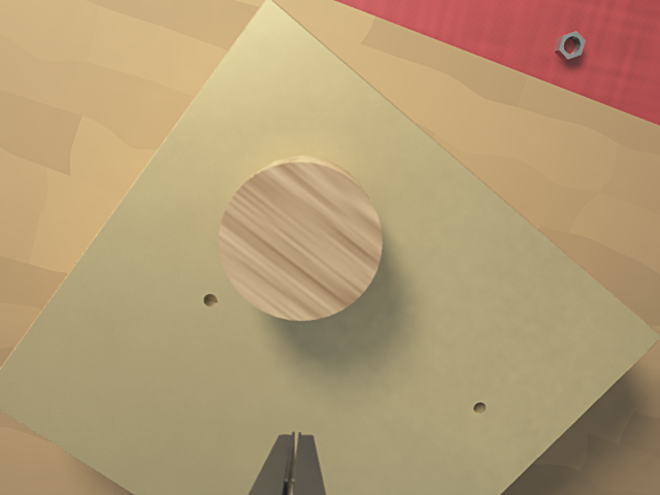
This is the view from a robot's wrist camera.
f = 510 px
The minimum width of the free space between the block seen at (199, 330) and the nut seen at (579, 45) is 6.4 cm.
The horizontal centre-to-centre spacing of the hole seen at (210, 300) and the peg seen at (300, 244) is 4.3 cm.
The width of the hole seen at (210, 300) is 0.5 cm.
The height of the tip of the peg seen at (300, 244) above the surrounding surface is 2.6 cm.
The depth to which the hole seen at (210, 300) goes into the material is 0.6 cm.
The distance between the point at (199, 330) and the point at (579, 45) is 18.9 cm.
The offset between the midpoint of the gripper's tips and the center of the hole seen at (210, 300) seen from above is 3.8 cm.
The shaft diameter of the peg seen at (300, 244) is 4.8 cm.
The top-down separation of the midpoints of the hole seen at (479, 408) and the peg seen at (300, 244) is 9.5 cm.
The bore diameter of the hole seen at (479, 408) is 0.5 cm.
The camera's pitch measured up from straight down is 14 deg.
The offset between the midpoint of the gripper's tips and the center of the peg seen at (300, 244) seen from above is 4.6 cm.
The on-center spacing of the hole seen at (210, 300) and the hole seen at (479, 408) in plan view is 10.7 cm.
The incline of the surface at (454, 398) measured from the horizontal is 0 deg.
